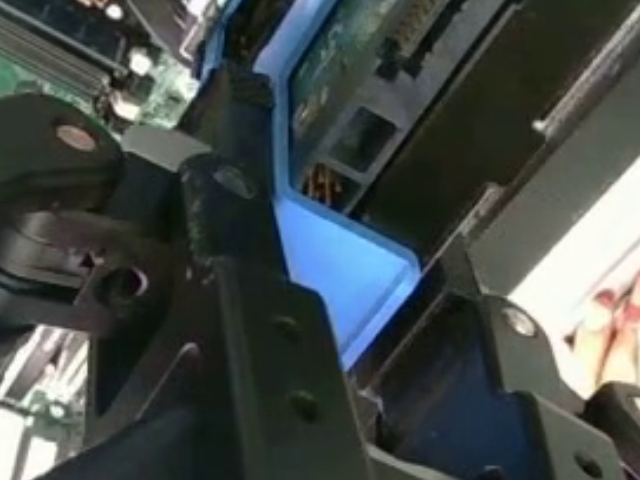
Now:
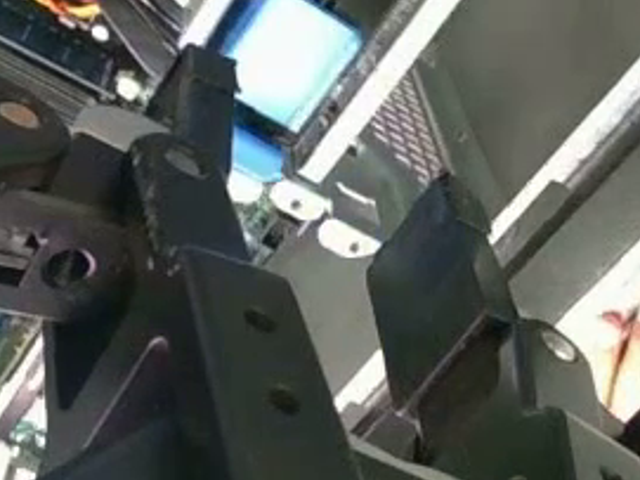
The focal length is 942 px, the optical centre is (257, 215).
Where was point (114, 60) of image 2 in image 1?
[128, 38]
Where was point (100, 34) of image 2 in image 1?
[114, 12]
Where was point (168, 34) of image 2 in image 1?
[179, 8]
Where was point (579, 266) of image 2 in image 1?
[553, 212]
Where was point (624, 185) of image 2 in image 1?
[593, 135]
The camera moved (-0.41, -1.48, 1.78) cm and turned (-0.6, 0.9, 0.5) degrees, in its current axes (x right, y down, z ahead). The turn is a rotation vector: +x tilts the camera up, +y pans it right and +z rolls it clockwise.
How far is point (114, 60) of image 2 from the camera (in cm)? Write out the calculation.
In image 1: (128, 38)
Lens distortion: small
Corrected for the turn = (128, 38) rotated by (0.6, -0.9, -0.5) degrees = (111, 29)
Disparity in y = 29 - 60 = -31 px
Pixels from centre = 29 - 215 = -186 px
Depth = (focal length * move down - pixels from centre * move ahead) / disparity = (942 * (-1.48) - (-186) * 1.78) / (-31) = (-1394.16 - (-331.08)) / (-31) = -1063.08 / (-31) = 34.3 cm
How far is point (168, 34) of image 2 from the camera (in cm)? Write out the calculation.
In image 1: (179, 8)
Lens distortion: small
Corrected for the turn = (179, 8) rotated by (0.6, -0.9, -0.5) degrees = (162, -2)
Disparity in y = -2 - 34 = -36 px
Pixels from centre = -2 - 215 = -217 px
Depth = (focal length * move down - pixels from centre * move ahead) / disparity = (942 * (-1.48) - (-217) * 1.78) / (-36) = (-1394.16 - (-386.26)) / (-36) = -1007.9 / (-36) = 28.0 cm
